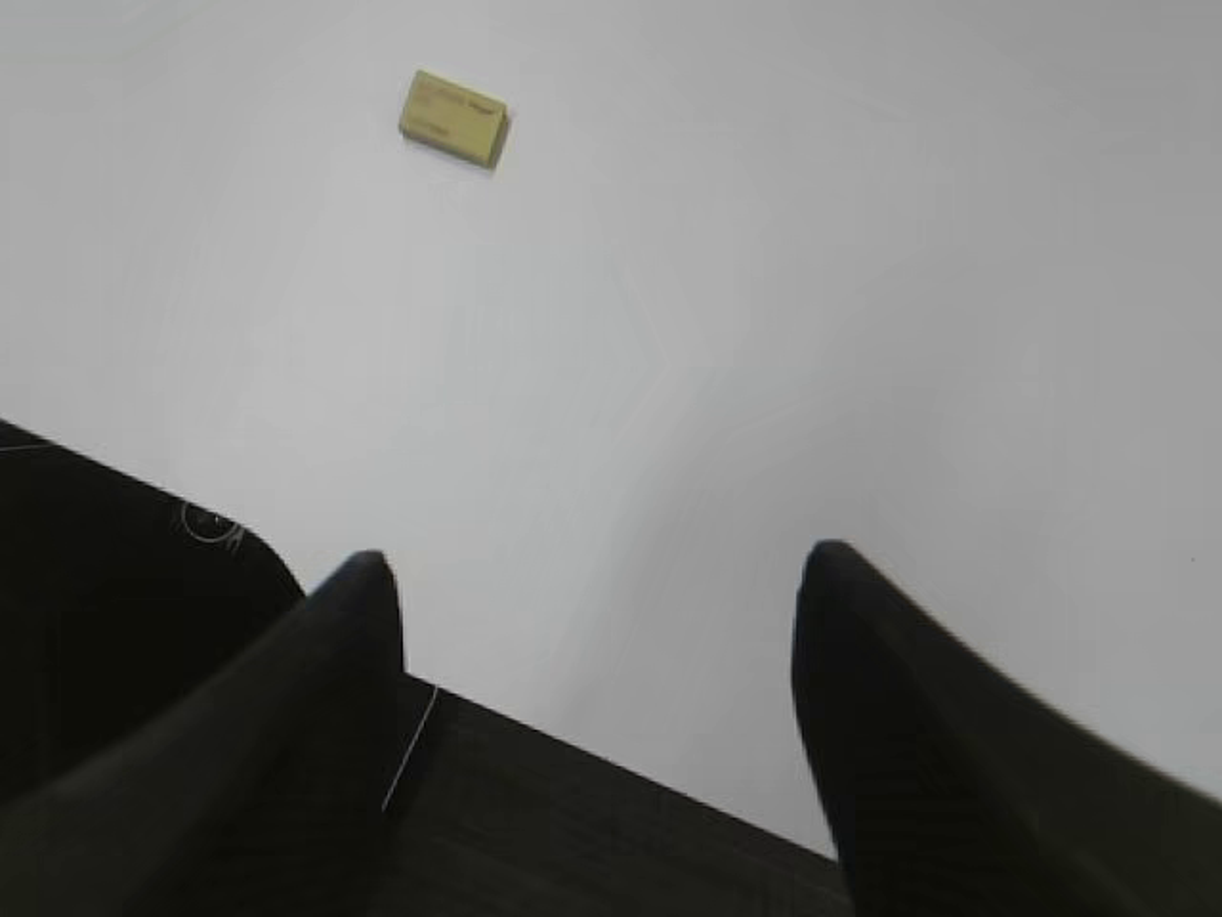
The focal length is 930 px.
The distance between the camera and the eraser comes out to 314 mm.
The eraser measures 21 mm across.
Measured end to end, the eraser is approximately 34 mm.
